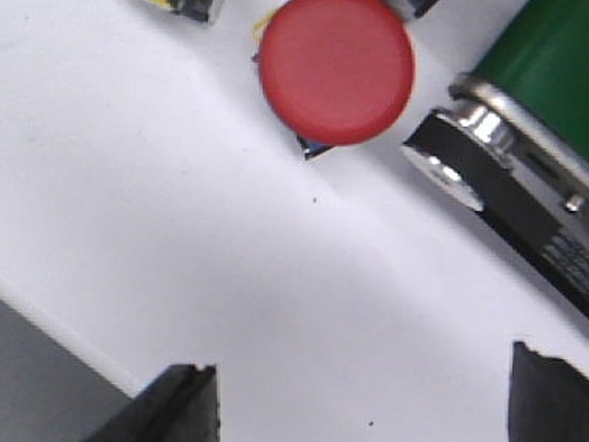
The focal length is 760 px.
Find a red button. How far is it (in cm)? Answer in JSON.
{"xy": [335, 49], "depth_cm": 18.4}
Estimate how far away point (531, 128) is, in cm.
19.5
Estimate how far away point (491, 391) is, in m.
0.27
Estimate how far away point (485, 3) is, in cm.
25.8
